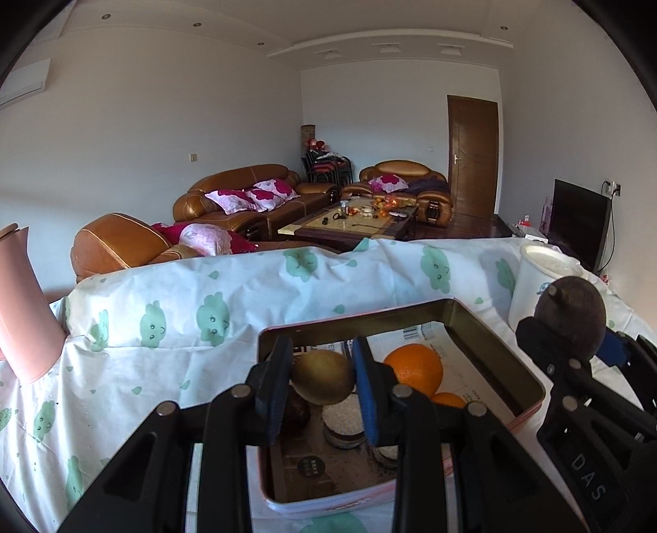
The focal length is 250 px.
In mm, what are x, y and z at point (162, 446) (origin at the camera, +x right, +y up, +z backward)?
(-44, -46, -47)

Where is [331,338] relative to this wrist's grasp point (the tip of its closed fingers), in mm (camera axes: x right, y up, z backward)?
(10, -20, -104)

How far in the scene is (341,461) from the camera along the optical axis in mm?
142

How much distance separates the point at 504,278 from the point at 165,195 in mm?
2764

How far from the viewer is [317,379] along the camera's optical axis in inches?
3.95

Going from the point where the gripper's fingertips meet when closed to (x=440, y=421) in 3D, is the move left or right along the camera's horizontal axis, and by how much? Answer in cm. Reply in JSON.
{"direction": "right", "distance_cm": 3.9}

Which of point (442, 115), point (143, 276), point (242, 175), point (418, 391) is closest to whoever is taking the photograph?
point (418, 391)

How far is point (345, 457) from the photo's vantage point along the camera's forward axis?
14.5 centimetres

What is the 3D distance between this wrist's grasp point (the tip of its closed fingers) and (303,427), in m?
0.083

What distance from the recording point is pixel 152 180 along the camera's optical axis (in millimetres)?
1939

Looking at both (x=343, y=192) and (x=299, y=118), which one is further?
(x=299, y=118)

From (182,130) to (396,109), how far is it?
3.286 meters

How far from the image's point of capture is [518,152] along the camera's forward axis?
2.349 metres

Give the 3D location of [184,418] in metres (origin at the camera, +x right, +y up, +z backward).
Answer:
(-0.046, -0.047, -0.066)

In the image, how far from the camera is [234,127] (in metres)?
2.715

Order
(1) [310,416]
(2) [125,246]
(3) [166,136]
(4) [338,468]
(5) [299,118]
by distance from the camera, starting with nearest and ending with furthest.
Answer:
(4) [338,468] → (1) [310,416] → (2) [125,246] → (3) [166,136] → (5) [299,118]

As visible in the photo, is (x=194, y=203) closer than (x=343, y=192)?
Yes

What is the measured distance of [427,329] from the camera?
0.251 m

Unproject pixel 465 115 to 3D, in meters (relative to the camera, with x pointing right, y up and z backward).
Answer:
(2.357, 2.697, -2.944)

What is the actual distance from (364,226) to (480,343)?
1.532m

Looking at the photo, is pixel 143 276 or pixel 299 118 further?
pixel 299 118

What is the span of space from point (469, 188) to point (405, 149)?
127.0 cm

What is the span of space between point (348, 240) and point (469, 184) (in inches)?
131.26

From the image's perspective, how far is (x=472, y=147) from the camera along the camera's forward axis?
10.378 ft

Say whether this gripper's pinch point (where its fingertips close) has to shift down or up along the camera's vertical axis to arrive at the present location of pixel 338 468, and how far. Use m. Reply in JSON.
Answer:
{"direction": "down", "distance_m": 0.094}

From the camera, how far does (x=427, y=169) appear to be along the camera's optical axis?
3345 millimetres

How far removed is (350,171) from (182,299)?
4301 millimetres
